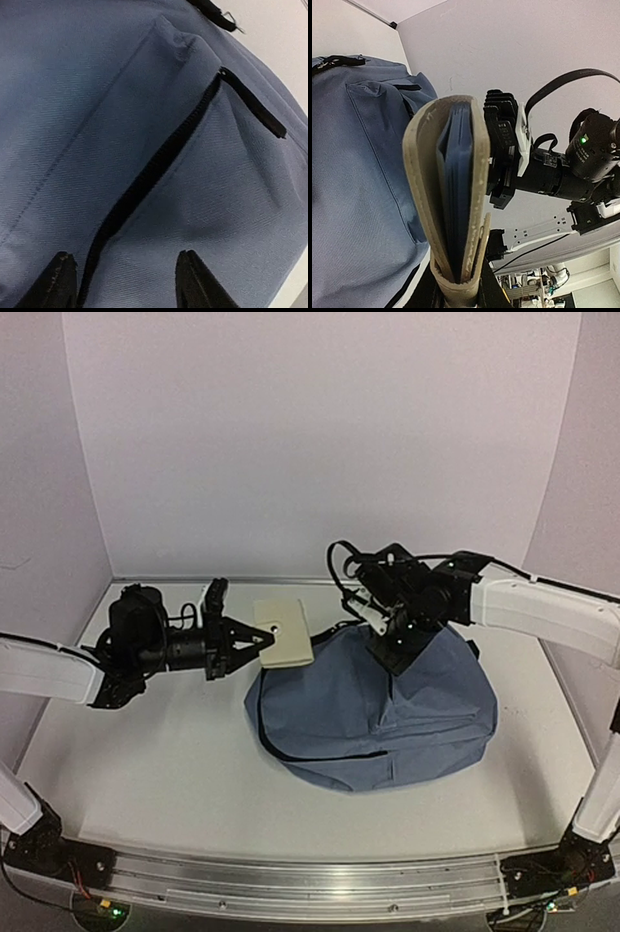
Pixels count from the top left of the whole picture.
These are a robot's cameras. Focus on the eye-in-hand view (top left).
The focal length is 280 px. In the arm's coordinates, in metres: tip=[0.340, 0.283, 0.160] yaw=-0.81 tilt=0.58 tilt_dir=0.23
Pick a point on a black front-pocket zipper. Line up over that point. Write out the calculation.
Black front-pocket zipper: at (158, 163)
Where the gripper would land: (128, 255)
Gap right in the image ≈ 0.014 m
Gap up in the image ≈ 0.035 m
Image right, in the arm's axes = (cos(yaw), sin(yaw)) = (cos(-0.81), sin(-0.81)) = (0.689, -0.724)
Image up, in the arm's axes = (-sin(yaw), cos(yaw)) = (0.724, 0.689)
Move = gap right × image right + gap up × image up = 0.014 × (0.689, -0.724) + 0.035 × (0.724, 0.689) = (0.035, 0.014) m
Goal = tip + move = (0.340, 0.283) + (0.035, 0.014) = (0.375, 0.297) m
Length of the move = √(0.035² + 0.014²) = 0.038 m
Lined up before the move (within 0.02 m)? 0.038 ≥ 0.02, so no
